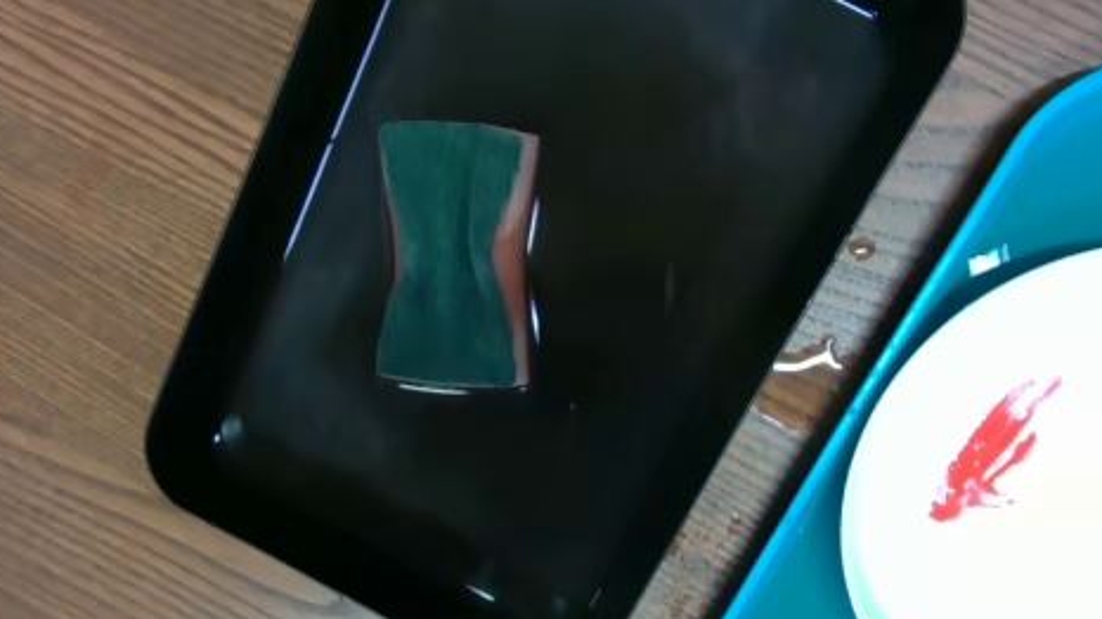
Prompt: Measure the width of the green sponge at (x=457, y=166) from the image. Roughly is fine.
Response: The green sponge at (x=457, y=166) has a width of 5 centimetres.

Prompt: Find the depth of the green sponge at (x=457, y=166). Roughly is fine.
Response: Along the camera's viewing axis, the green sponge at (x=457, y=166) is 26 centimetres out.

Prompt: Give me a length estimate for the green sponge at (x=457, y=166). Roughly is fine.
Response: The estimated length of the green sponge at (x=457, y=166) is 9 centimetres.

